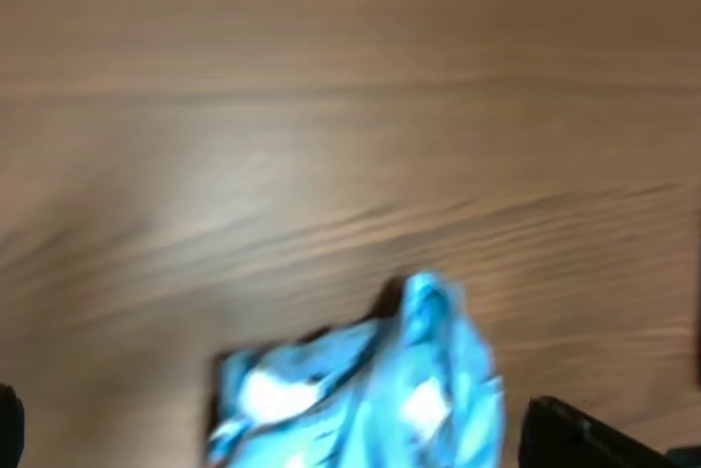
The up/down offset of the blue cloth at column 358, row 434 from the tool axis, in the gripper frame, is 17.3 cm down.
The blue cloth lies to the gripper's right.
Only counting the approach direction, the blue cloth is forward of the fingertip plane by 15.3 cm.
